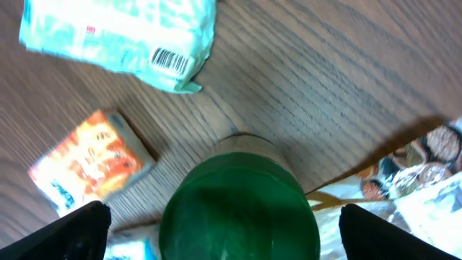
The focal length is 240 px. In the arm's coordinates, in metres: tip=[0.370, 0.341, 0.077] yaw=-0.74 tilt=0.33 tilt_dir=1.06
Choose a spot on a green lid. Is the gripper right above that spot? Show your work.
Green lid: at (240, 206)
Going straight down, the gripper lands at: (228, 214)
Offset right in the picture ~ 0.005 m
Offset up in the picture ~ 0.009 m
Picture right, in the arm's axes = (cos(yaw), sin(yaw)) = (cos(-0.74), sin(-0.74)) = (0.738, -0.674)
Picture up, in the arm's axes = (-sin(yaw), cos(yaw)) = (0.674, 0.738)
Move = offset right * picture right + offset up * picture up = 0.005 * (0.738, -0.674) + 0.009 * (0.674, 0.738) = (0.010, 0.003) m
Goal = tip + move = (0.370, 0.341) + (0.010, 0.003) = (0.380, 0.344) m
Distance to move = sqrt(0.010**2 + 0.003**2) = 0.010 m
Lined up (within 0.02 m)? 0.010 < 0.02, so yes
